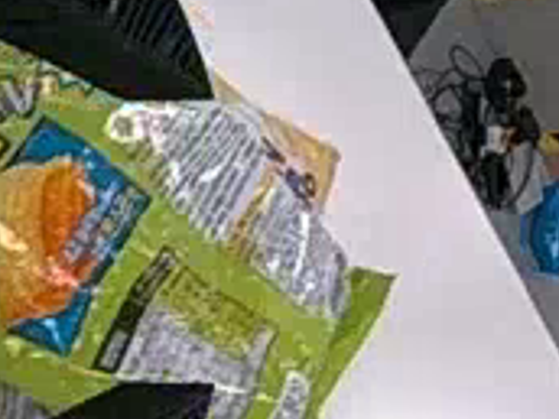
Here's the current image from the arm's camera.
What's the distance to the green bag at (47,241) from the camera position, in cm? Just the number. 31.4
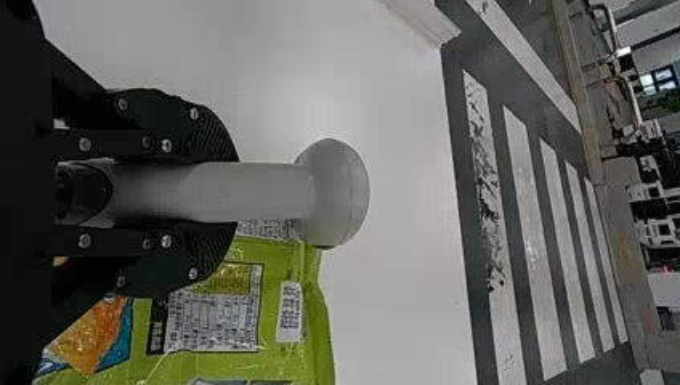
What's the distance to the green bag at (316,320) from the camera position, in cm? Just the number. 26.8
